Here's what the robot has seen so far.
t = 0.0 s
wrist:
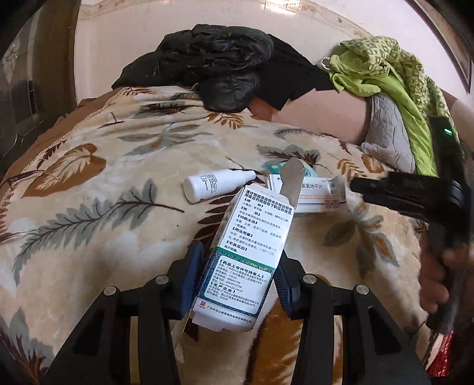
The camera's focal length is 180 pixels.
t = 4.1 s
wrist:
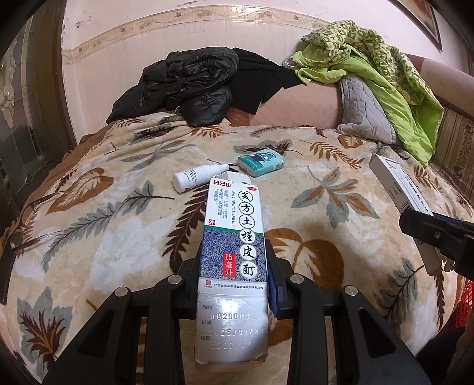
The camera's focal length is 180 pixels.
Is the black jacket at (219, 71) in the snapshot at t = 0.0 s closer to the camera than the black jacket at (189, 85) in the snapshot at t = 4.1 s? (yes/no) Yes.
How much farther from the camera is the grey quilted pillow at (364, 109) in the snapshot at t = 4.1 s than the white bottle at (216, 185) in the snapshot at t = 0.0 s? 289 mm.
